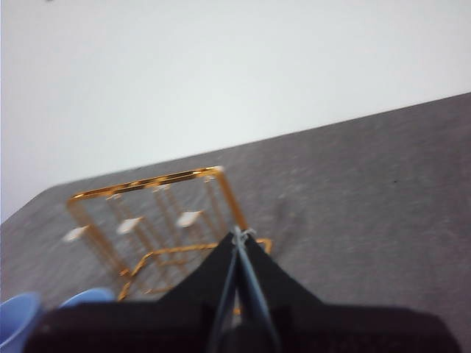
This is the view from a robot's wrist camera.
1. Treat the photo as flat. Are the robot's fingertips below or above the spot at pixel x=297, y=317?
Above
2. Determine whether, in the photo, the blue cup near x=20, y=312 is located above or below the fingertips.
Below
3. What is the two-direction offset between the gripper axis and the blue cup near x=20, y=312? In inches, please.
Left: 10.6 in, then down: 9.1 in
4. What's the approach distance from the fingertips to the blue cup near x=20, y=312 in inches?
7.9 in
